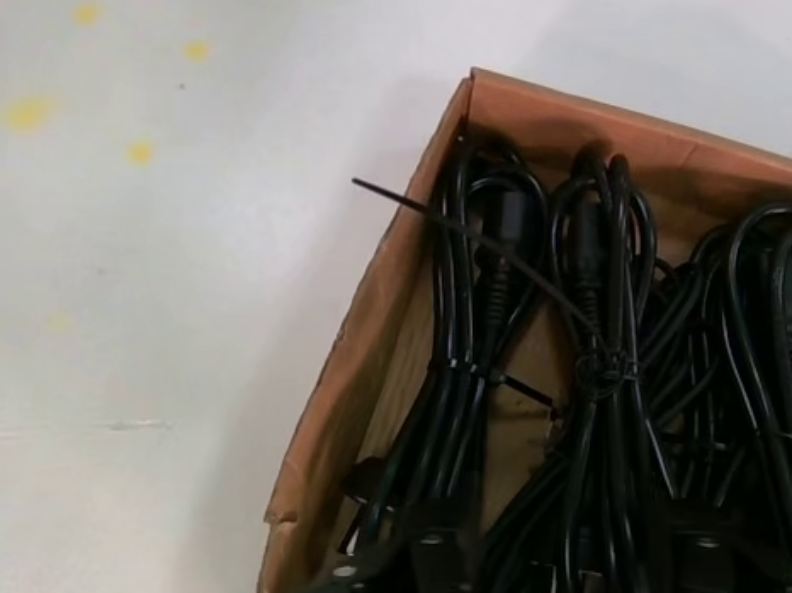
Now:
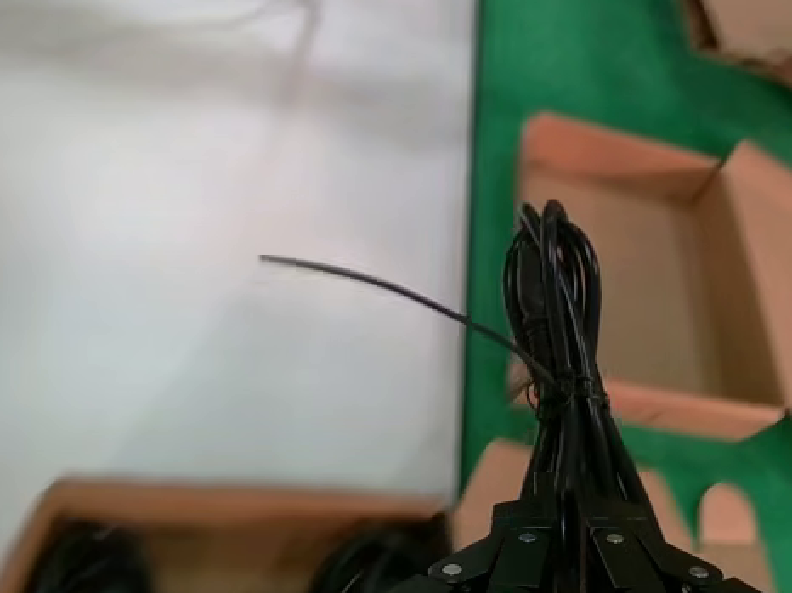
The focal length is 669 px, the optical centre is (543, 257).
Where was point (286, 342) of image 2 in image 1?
[659, 11]
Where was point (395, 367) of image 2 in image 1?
[773, 60]
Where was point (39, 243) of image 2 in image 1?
out of view
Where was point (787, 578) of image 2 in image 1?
out of view
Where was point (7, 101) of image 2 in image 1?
out of view
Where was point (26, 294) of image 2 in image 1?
out of view
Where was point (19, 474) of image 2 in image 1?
[415, 89]
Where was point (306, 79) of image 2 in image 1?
out of view
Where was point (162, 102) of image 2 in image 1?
out of view
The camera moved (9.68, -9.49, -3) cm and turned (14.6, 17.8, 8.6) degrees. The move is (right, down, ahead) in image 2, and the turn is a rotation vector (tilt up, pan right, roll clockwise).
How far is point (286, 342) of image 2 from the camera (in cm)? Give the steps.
In image 1: (659, 11)
Lens distortion: small
With the camera's turn undone = (659, 11) rotated by (-14.6, -17.8, -8.6) degrees = (425, 194)
Disparity in y = 194 − 342 = -148 px
Pixels from centre = 194 − 257 = -63 px
Depth = (focal length × move down − pixels from centre × move ahead) ÷ disparity = (669 × (-9.49) − (-63) × (-3)) ÷ (-148) = (-6348.81 − 189) ÷ (-148) = -6537.81 ÷ (-148) = 44.2 cm
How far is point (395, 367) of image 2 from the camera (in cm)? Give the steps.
In image 1: (773, 60)
Lens distortion: small
With the camera's turn undone = (773, 60) rotated by (-14.6, -17.8, -8.6) degrees = (535, 227)
Disparity in x = 535 − 395 = 140 px
Pixels from centre = 535 − 543 = -8 px
Depth = (focal length × move right − pixels from centre × move ahead) ÷ disparity = (669 × 9.68 − (-8) × (-3)) ÷ 140 = (6475.92 − 24) ÷ 140 = 6451.92 ÷ 140 = 46.1 cm
